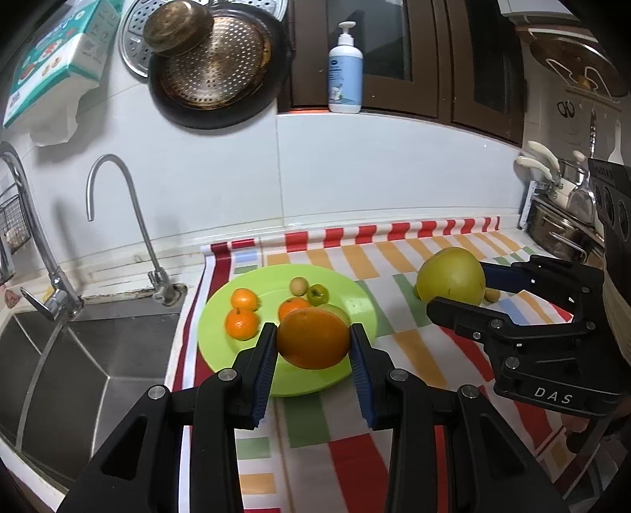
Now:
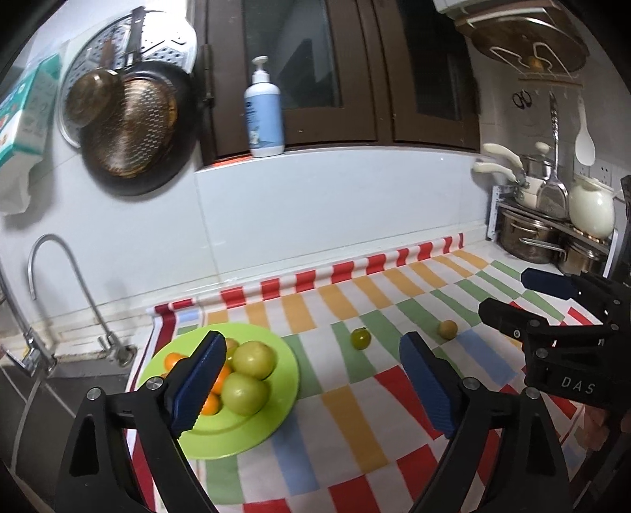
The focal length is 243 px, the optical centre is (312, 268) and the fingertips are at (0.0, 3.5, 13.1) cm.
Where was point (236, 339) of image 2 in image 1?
[306, 279]
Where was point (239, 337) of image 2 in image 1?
[309, 277]
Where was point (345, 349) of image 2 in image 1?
[408, 297]
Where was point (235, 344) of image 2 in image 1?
[307, 283]
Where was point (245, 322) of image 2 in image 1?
[309, 265]
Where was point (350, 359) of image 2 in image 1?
[414, 306]
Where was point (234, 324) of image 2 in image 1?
[302, 265]
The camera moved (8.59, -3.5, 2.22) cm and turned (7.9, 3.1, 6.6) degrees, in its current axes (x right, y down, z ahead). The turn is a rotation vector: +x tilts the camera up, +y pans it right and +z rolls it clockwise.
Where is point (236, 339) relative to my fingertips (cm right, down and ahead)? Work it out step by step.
Same point in image 1: (306, 279)
Lens distortion: too large to triangulate
Depth ≈ 33.0 cm
Right of the camera ≈ -11.0 cm
Down from the camera ≈ 10.3 cm
Offset = (right, down, depth) - fingertips = (-11.0, 10.3, 33.0) - (0.0, 3.5, 13.1) = (-11.0, 6.8, 19.9) cm
Is that point where the fingertips would close? no
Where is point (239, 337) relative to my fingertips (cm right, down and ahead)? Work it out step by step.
Same point in image 1: (309, 277)
Lens distortion: too large to triangulate
Depth ≈ 33.2 cm
Right of the camera ≈ -10.6 cm
Down from the camera ≈ 10.1 cm
Offset = (right, down, depth) - fingertips = (-10.6, 10.1, 33.2) - (0.0, 3.5, 13.1) = (-10.6, 6.6, 20.1) cm
Is that point where the fingertips would close? no
